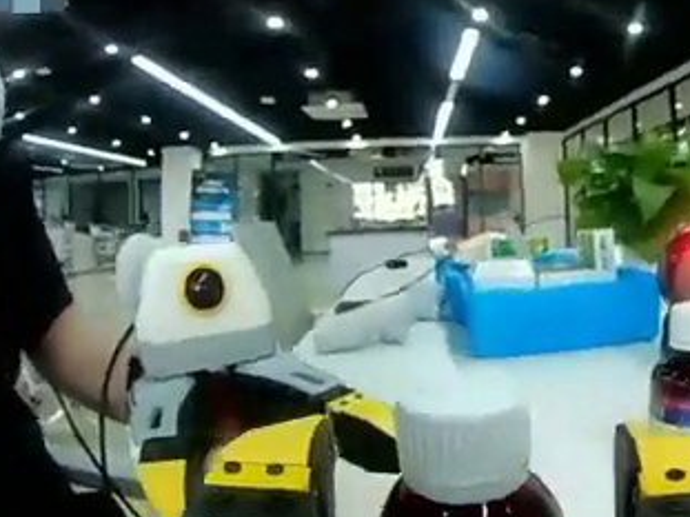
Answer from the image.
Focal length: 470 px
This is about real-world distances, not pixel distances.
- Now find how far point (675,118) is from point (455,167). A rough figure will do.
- 9 ft.
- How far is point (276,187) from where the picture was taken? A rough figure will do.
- 20 ft.
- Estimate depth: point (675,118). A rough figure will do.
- 12 ft.
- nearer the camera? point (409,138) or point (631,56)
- Point (631,56).
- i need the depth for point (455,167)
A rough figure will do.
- 18 ft.
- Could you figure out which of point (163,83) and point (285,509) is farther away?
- Point (163,83).
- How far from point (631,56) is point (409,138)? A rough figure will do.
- 9 ft.
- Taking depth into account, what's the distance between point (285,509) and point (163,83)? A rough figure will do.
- 19 ft.
